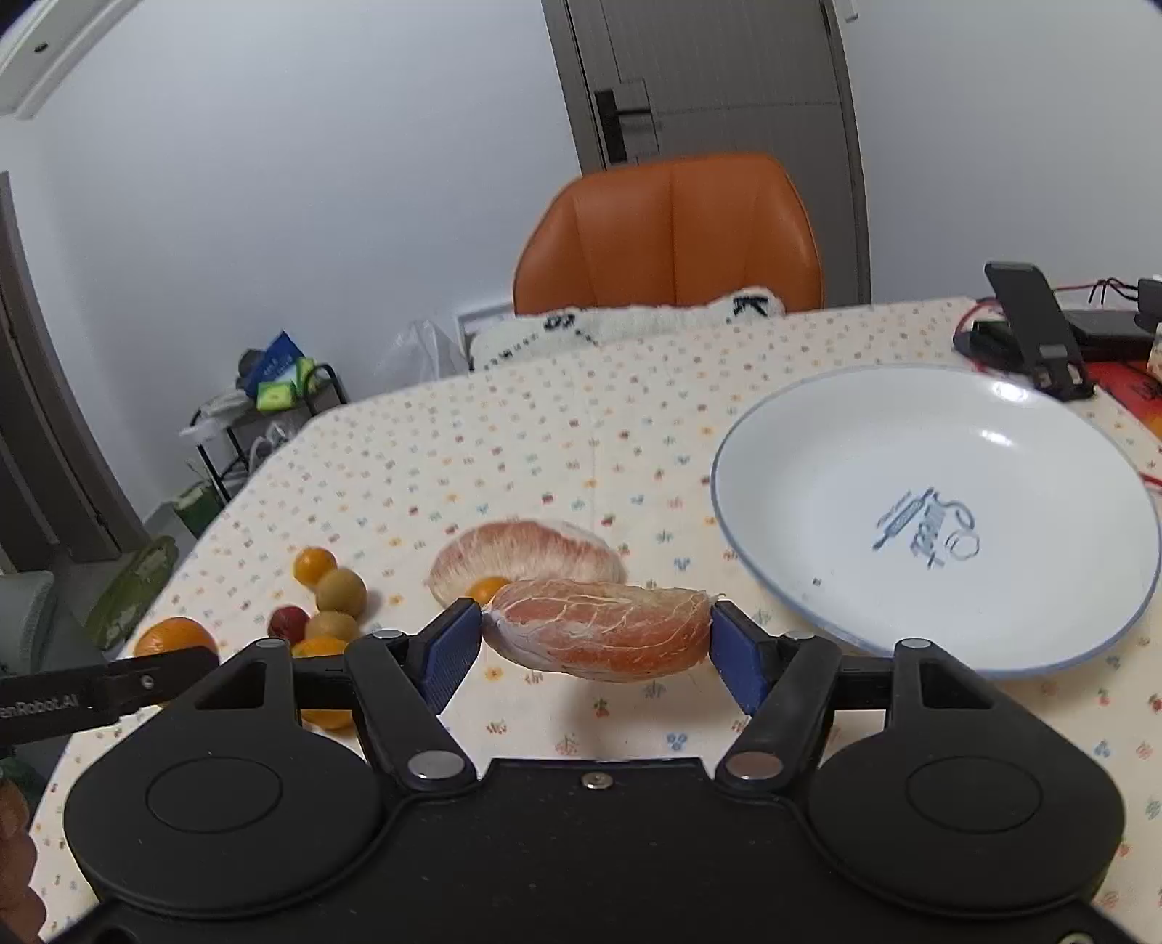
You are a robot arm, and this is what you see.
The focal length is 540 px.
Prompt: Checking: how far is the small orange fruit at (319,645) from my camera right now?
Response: ~18.9 cm

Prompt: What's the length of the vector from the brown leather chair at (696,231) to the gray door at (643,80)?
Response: ~95.9 cm

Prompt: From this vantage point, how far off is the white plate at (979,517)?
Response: ~20.3 cm

